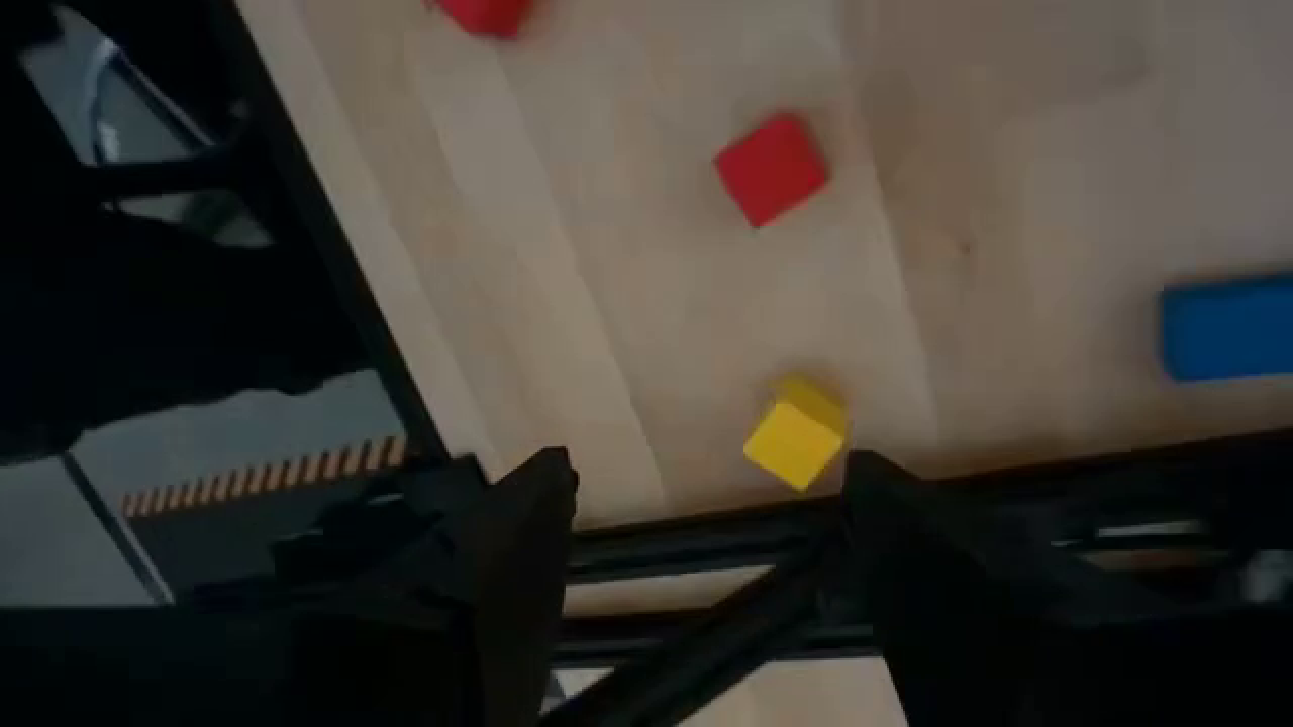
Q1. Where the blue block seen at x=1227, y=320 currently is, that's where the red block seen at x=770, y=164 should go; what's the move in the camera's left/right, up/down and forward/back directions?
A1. Right by 5.7 inches, down by 2.1 inches, back by 0.5 inches.

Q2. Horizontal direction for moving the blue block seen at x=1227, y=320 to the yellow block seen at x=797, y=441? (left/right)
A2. Left.

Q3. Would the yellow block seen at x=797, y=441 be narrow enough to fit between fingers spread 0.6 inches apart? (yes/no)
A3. No.

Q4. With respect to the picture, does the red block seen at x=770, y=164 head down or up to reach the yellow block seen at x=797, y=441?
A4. Down.

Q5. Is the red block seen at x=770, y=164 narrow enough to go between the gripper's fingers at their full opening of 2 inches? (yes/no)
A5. Yes.

